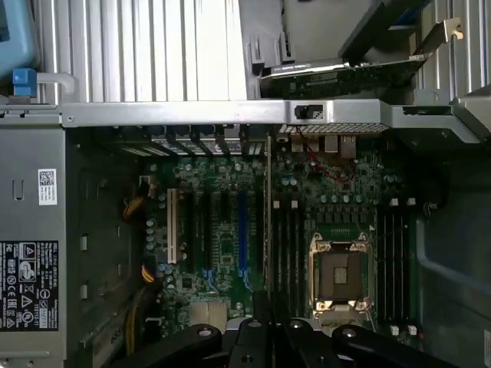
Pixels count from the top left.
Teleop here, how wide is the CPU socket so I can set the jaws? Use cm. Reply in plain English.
My estimate is 7.8 cm.

